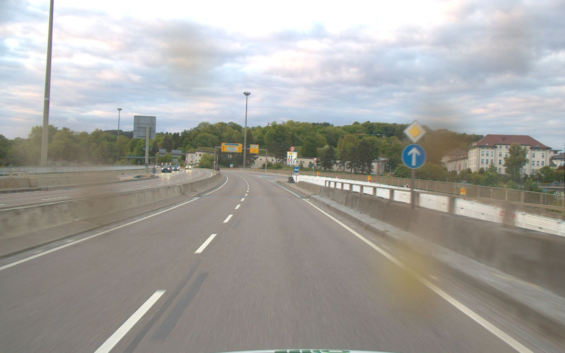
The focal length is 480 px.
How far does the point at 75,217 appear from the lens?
13.3 m

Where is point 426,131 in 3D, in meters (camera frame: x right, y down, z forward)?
(3.48, -0.99, 11.84)

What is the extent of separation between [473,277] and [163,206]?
1714cm

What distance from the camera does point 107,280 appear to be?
273 inches

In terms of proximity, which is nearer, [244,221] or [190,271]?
[190,271]

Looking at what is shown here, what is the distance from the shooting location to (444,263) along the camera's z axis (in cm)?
767

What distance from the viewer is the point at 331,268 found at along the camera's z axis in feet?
26.1

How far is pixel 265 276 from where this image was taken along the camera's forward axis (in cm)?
725

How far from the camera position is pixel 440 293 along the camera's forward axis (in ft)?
21.0

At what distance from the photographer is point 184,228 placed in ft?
44.4

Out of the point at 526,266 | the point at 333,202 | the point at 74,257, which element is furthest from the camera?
the point at 333,202

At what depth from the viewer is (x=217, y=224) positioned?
1483 centimetres

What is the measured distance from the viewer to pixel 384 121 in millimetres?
11883

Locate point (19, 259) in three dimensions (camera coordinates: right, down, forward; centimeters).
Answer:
(-480, 147, 852)

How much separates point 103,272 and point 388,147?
7.35m

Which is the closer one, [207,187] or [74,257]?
[74,257]

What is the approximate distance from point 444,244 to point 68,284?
677cm

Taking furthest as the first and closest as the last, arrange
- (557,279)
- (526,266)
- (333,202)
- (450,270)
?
(333,202)
(450,270)
(526,266)
(557,279)

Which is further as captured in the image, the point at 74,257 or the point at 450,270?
the point at 74,257

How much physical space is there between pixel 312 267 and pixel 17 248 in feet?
18.9

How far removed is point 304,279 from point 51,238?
6.54m

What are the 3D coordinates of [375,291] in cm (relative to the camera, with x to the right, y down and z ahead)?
(119, 152, 641)

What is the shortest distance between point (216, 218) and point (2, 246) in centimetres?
803
